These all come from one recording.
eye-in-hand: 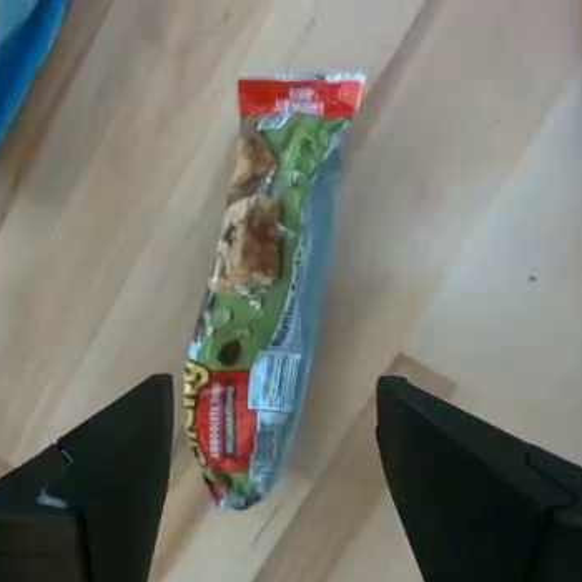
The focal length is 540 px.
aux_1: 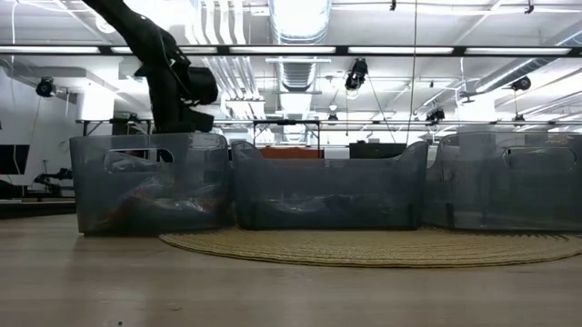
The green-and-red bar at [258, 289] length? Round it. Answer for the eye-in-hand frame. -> 12 centimeters.
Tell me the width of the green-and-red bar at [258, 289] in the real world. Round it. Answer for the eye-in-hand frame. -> 3 centimeters.
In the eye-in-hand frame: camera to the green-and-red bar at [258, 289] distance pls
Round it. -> 15 centimeters.
